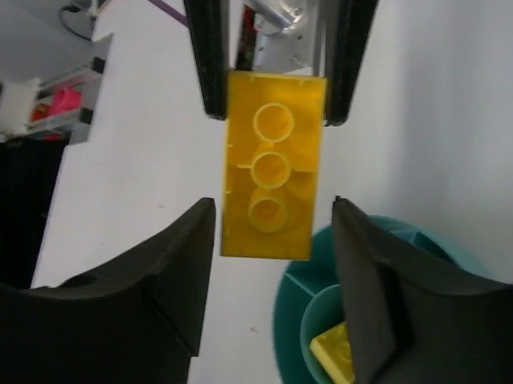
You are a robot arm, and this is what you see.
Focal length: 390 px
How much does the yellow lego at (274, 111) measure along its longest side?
62 mm

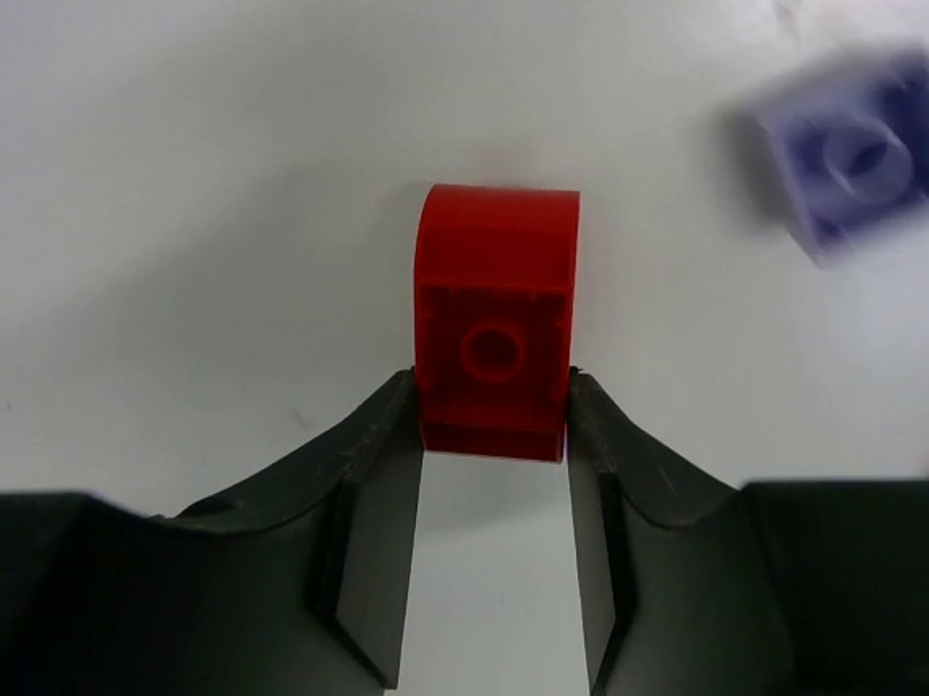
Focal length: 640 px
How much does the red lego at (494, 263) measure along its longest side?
58 mm

